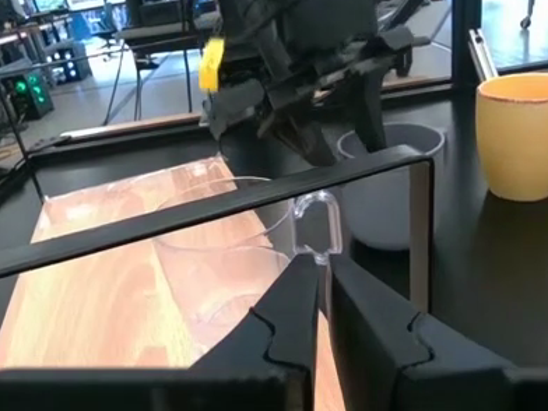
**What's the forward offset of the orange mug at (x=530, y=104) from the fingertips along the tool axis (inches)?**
Approximately 11.1in.

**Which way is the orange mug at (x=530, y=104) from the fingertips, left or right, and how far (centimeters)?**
19.6cm right.

